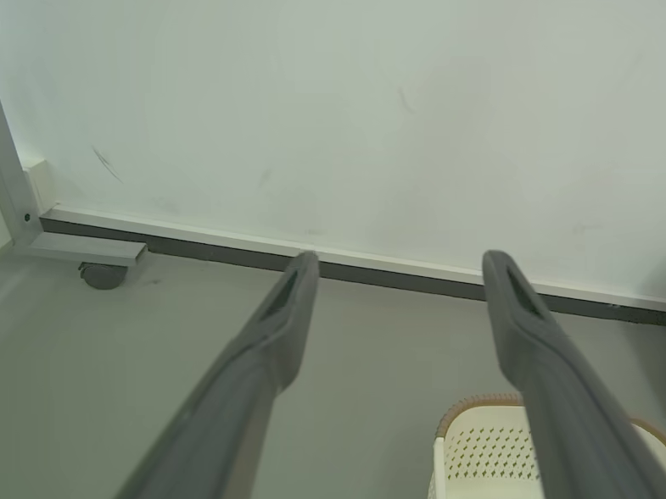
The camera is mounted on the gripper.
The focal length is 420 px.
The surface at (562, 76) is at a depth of 0.545 metres.
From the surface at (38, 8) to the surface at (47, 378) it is 0.503 metres.
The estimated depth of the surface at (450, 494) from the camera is 0.489 metres.
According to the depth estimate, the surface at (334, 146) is 0.653 metres from the camera.
